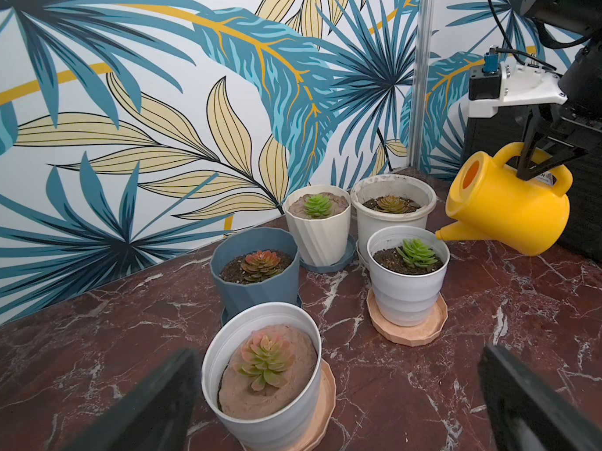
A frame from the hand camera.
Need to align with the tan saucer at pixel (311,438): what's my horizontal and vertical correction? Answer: Go 3.3 cm to the left and 32.2 cm down.
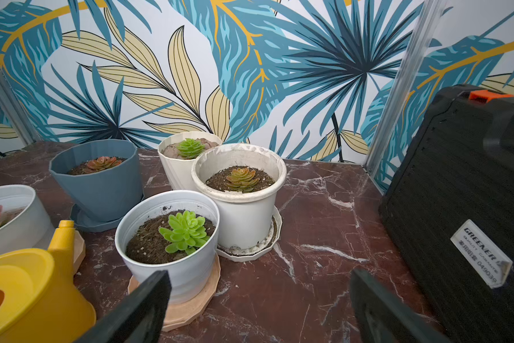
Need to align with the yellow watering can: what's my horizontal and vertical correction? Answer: Go 20.3 cm to the left and 9.9 cm down.
